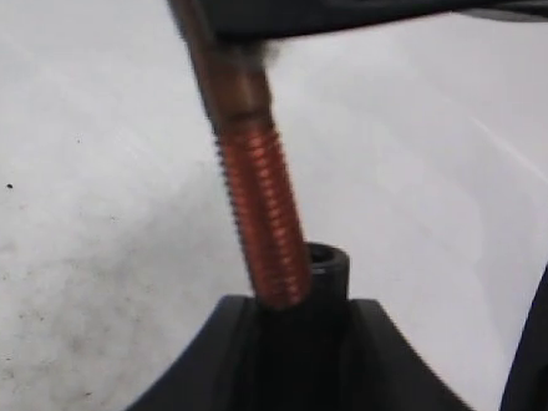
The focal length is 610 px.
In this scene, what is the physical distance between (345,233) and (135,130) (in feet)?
0.621

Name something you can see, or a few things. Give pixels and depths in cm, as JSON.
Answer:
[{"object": "black sleeve", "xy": [302, 394], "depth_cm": 11.2}]

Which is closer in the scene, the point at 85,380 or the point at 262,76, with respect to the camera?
the point at 262,76

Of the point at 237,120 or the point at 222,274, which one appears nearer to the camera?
the point at 237,120

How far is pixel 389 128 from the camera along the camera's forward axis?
62.4 centimetres

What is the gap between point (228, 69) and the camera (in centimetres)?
7.8

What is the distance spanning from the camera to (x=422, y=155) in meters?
0.623

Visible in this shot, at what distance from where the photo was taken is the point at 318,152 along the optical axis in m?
0.556

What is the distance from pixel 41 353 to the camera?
357mm

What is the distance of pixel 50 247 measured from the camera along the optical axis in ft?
1.295

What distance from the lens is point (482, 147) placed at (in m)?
0.682

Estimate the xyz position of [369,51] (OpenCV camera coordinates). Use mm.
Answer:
(109, -177, 696)

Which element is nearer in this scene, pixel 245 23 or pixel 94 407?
pixel 245 23

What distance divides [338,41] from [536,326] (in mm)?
358

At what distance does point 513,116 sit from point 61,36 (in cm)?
48.0

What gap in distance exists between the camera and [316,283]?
107mm

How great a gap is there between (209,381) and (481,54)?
65.3 centimetres

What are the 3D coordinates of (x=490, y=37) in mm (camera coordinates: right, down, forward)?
(232, -180, 649)
